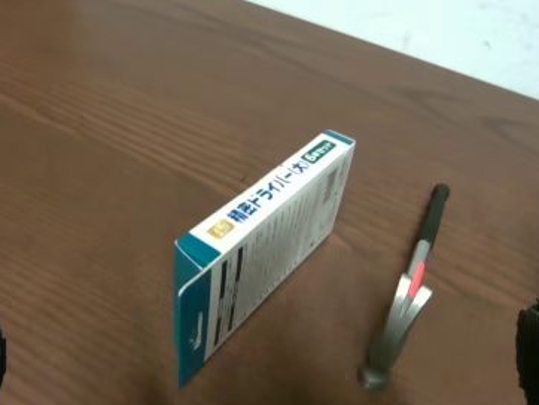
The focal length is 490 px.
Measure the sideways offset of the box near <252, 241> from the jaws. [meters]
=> left 0.011
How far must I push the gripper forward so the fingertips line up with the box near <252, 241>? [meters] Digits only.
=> 0.117
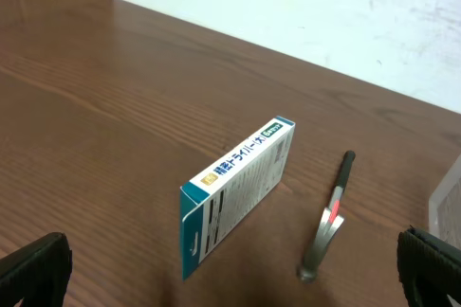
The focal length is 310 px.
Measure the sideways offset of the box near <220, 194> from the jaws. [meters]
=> left 0.017
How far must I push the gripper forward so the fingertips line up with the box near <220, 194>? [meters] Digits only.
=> 0.110
